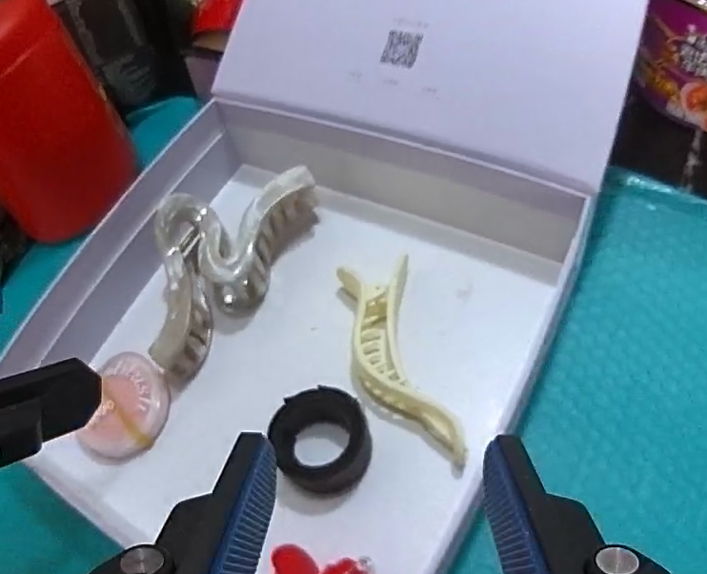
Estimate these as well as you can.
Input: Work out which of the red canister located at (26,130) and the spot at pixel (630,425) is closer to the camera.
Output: the spot at pixel (630,425)
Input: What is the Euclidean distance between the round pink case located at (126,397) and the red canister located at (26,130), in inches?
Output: 6.7 inches
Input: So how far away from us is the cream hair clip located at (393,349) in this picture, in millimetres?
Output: 264 millimetres
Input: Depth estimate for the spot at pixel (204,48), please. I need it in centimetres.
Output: 38.6 centimetres
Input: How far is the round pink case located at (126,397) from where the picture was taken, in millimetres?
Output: 278 millimetres
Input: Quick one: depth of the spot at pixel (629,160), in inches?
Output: 13.5 inches
